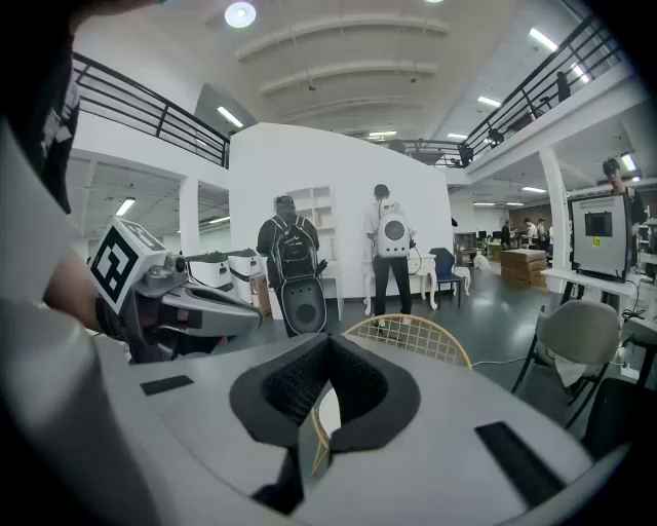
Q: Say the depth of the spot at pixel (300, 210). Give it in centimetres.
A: About 229.6 centimetres.
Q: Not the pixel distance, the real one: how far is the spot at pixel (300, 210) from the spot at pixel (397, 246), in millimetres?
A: Looks like 1538 millimetres.
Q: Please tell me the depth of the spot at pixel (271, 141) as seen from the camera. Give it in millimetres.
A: The depth is 2422 millimetres.
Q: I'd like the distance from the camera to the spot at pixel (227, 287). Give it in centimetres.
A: 186.2 centimetres.
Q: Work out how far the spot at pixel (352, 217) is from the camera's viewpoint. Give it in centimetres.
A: The spot at pixel (352, 217) sits about 232.0 centimetres away.
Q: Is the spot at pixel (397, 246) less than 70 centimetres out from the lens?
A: no
